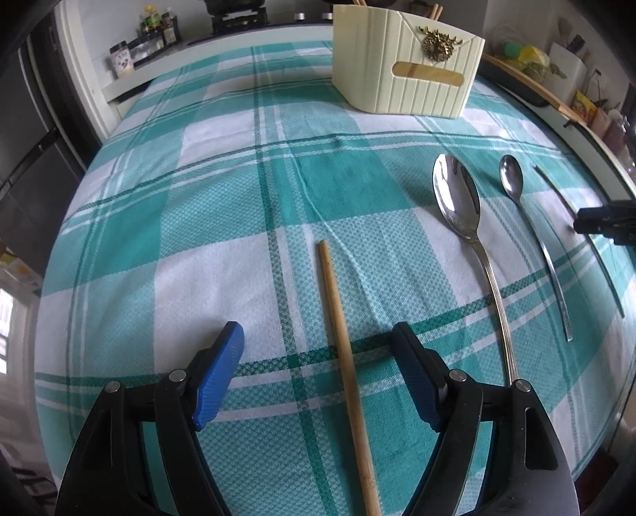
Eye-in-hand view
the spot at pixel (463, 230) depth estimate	14.9 cm
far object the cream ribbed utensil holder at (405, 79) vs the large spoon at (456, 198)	the cream ribbed utensil holder
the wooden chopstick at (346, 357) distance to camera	11.1 cm
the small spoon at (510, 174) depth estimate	16.8 cm
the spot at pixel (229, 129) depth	21.5 cm
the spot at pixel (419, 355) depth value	8.5 cm
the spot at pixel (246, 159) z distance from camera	18.7 cm
